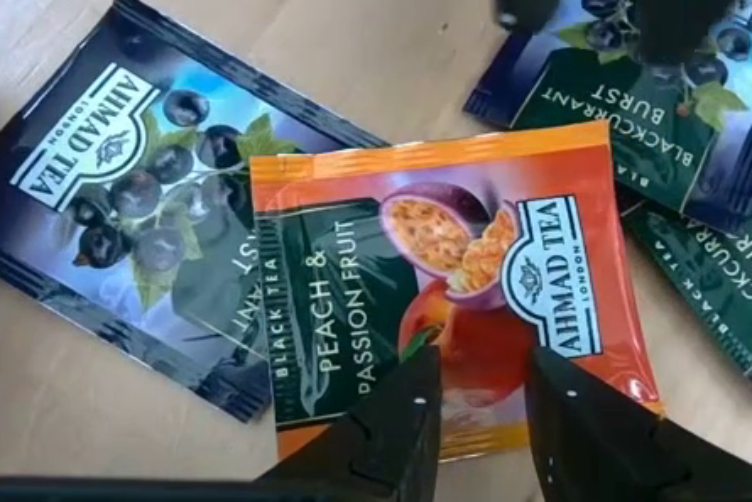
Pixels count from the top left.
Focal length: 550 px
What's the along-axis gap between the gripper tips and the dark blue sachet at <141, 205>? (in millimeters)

10 mm forward.

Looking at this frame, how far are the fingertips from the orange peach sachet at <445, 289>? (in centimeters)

1.9 cm in a straight line.

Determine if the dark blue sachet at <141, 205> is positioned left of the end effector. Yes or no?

yes

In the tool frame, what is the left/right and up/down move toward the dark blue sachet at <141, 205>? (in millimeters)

It's 65 mm left and 32 mm up.

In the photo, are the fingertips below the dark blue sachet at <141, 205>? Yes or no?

Yes.

